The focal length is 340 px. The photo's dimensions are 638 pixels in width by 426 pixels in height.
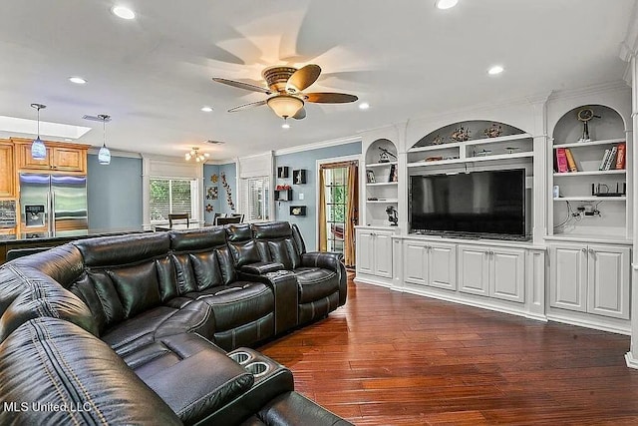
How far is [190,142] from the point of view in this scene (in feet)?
23.0

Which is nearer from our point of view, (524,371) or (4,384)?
(4,384)

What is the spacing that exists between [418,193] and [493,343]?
8.04 ft

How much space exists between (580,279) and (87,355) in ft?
14.7

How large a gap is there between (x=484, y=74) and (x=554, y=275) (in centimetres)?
238

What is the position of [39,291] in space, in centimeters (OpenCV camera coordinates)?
(-100, 28, 123)

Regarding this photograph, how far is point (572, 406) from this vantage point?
2.24m

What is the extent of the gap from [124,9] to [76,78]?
165cm

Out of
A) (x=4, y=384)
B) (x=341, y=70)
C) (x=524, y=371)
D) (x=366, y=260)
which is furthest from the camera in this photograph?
(x=366, y=260)

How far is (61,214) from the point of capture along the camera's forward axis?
639cm

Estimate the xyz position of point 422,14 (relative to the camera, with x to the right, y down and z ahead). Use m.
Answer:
(0.68, -1.31, 2.26)

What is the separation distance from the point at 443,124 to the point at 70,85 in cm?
453

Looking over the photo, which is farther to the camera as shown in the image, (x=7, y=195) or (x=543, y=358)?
(x=7, y=195)

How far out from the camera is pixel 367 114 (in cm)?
486

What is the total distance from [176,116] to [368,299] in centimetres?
375

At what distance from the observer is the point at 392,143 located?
5781mm

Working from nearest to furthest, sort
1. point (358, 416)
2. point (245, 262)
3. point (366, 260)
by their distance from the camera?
point (358, 416)
point (245, 262)
point (366, 260)

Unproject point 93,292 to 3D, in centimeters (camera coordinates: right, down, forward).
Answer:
(-157, 55, 238)

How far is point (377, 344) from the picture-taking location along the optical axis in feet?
10.6

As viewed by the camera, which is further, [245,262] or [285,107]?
[245,262]

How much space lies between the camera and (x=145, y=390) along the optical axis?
26.1 inches

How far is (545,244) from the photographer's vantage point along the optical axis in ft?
12.9

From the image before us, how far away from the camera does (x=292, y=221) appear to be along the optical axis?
25.8 feet
